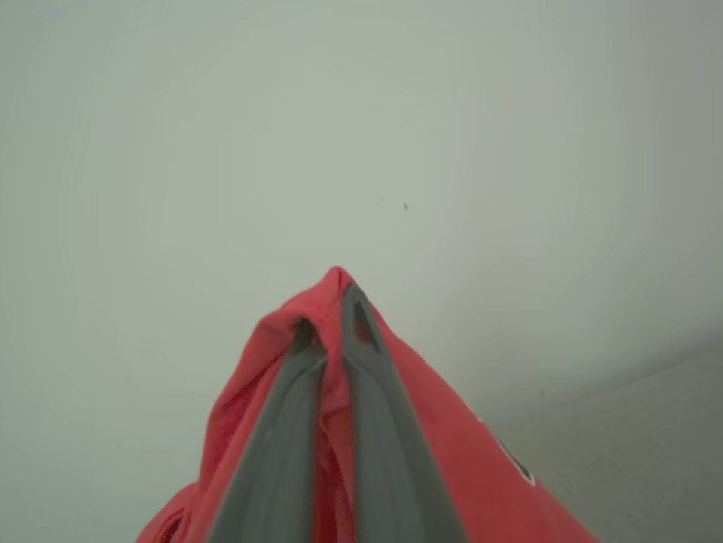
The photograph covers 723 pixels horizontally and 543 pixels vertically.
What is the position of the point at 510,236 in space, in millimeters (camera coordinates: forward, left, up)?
(505, -200, 47)

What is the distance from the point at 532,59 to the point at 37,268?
66.3cm

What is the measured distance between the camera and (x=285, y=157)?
0.44 metres

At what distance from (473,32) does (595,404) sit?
22.07 inches

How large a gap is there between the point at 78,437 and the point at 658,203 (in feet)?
2.89

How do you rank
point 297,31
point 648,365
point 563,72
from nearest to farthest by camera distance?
point 297,31 → point 563,72 → point 648,365

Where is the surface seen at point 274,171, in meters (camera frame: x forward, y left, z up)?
(0.438, 0.105, 0.121)

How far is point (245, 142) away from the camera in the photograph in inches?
16.77

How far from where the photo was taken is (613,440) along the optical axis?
38.9 centimetres

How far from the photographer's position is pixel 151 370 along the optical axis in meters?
0.45

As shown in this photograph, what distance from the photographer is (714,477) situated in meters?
0.32

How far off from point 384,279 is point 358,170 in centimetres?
14.3

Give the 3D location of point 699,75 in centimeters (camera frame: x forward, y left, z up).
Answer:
(49.9, -45.1, 26.2)

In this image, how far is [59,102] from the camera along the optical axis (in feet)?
1.23

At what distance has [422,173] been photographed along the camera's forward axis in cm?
46.9

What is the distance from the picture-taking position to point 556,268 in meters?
0.53

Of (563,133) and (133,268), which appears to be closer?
(133,268)

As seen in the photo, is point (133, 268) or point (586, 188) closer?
point (133, 268)

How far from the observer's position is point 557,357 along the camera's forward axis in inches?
21.96

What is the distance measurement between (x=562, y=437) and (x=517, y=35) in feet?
1.57

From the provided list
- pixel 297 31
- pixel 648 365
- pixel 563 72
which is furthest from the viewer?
pixel 648 365

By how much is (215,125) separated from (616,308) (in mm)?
612
